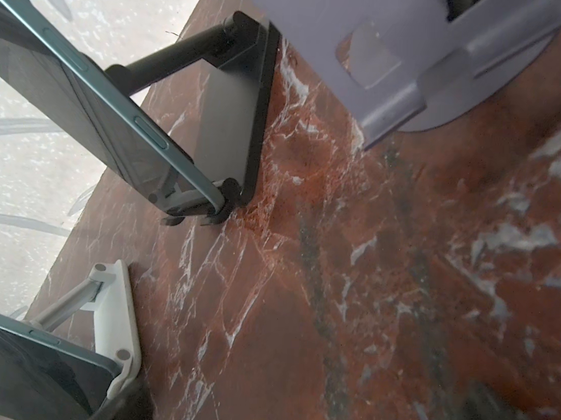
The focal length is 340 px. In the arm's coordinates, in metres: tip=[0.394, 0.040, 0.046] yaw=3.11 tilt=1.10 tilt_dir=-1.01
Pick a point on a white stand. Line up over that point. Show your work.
White stand: at (103, 294)
Where the gripper would land: (379, 385)
Gap right in the picture ≈ -0.279 m
Gap up in the picture ≈ 0.052 m
Picture right, in the arm's axes = (cos(yaw), sin(yaw)) = (cos(3.11), sin(3.11)) = (-1.000, 0.032)
Picture up, in the arm's axes = (-sin(yaw), cos(yaw)) = (-0.032, -1.000)
Move = gap right · picture right + gap up · picture up = -0.279 · (-1.000, 0.032) + 0.052 · (-0.032, -1.000) = (0.277, -0.061) m
Target = tip + move = (0.394, 0.040) + (0.277, -0.061) = (0.671, -0.021) m
Length of the move = √(0.277² + (-0.061)²) = 0.284 m
Lined up to begin with (within 0.02 m)? 0.284 ≥ 0.02, so no
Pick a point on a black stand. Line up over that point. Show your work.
Black stand: at (239, 44)
Where the gripper would land: (379, 385)
Gap right in the picture ≈ -0.077 m
Gap up in the picture ≈ 0.183 m
Picture right, in the arm's axes = (cos(yaw), sin(yaw)) = (cos(3.11), sin(3.11)) = (-1.000, 0.032)
Picture up, in the arm's axes = (-sin(yaw), cos(yaw)) = (-0.032, -1.000)
Move = gap right · picture right + gap up · picture up = -0.077 · (-1.000, 0.032) + 0.183 · (-0.032, -1.000) = (0.071, -0.185) m
Target = tip + move = (0.394, 0.040) + (0.071, -0.185) = (0.465, -0.145) m
Length of the move = √(0.071² + (-0.185)²) = 0.198 m
Lined up to begin with (within 0.02 m)? 0.198 ≥ 0.02, so no
